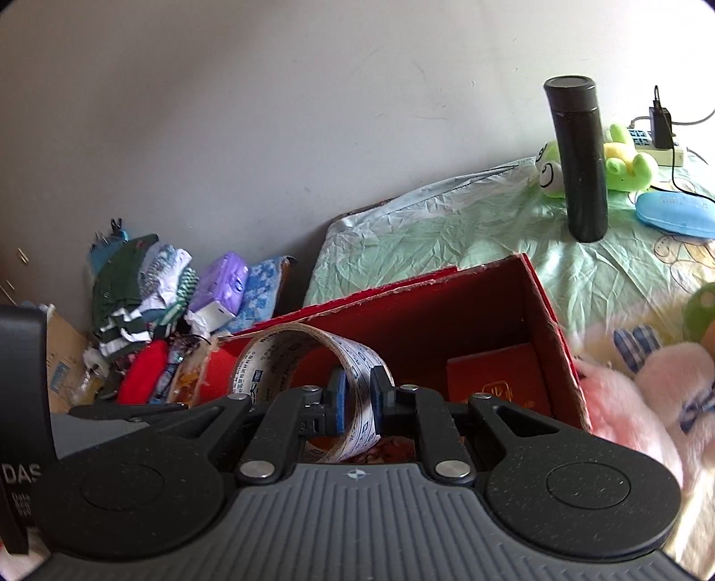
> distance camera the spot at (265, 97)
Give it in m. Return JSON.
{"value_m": 0.527}
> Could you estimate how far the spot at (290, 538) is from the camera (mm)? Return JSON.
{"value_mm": 39}
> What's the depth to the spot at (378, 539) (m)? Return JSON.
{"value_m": 0.039}
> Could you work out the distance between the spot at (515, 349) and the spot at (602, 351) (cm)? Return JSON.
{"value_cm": 10.0}
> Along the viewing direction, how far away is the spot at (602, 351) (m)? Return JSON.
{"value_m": 0.254}
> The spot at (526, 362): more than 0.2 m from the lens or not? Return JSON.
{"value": true}
